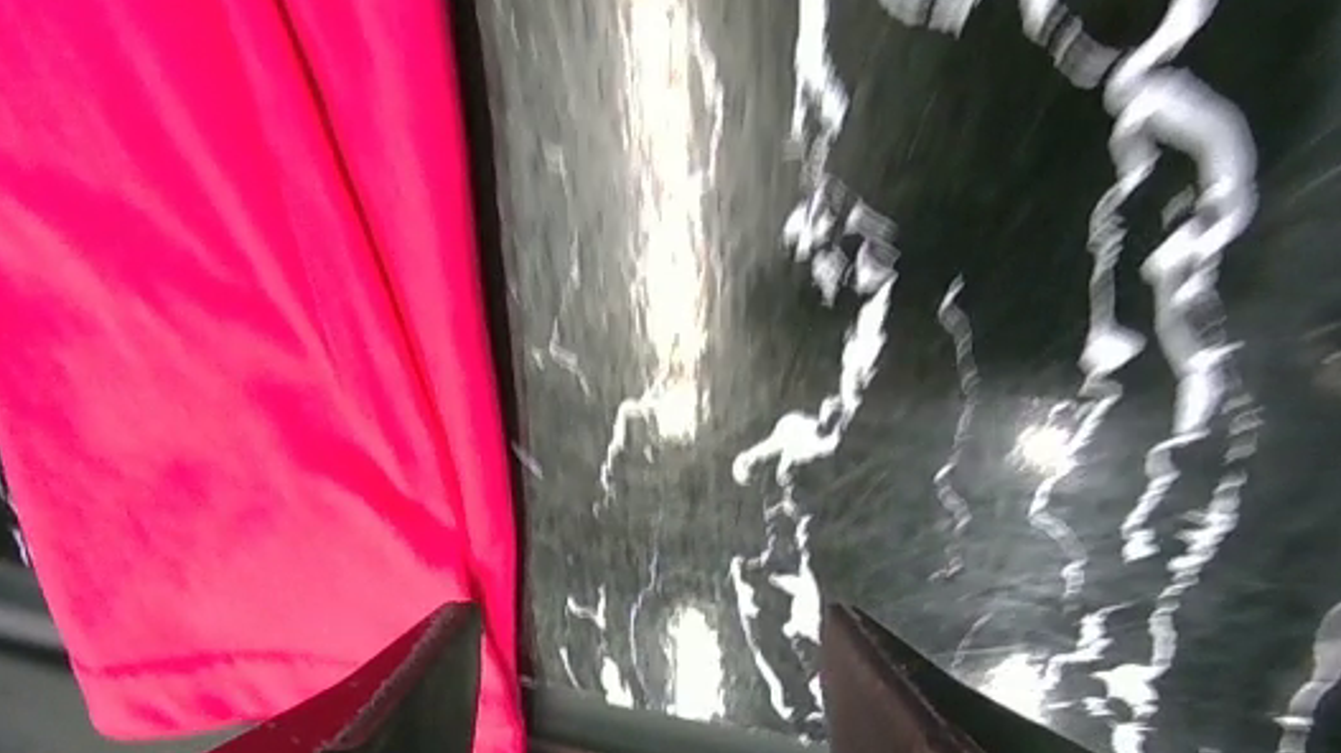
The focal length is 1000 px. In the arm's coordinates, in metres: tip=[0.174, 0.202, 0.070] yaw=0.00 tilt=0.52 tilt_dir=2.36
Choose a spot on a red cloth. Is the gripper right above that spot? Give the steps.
Red cloth: at (148, 118)
Going straight down, the gripper lands at: (761, 459)
Gap right in the image: about -0.128 m
Gap up in the image: about 0.060 m
Image right, in the arm's axes = (cos(yaw), sin(yaw)) = (cos(0.00), sin(0.00)) = (1.000, 0.000)
Image up, in the arm's axes = (-sin(yaw), cos(yaw)) = (0.000, 1.000)
Move = gap right * image right + gap up * image up = -0.128 * (1.000, 0.000) + 0.060 * (0.000, 1.000) = (-0.128, 0.060) m
New position = tip + move = (0.174, 0.202) + (-0.128, 0.060) = (0.046, 0.262) m
Length of the move = sqrt((-0.128)^2 + 0.060^2) = 0.141 m
Lined up (within 0.02 m)? 0.141 >= 0.02, so no
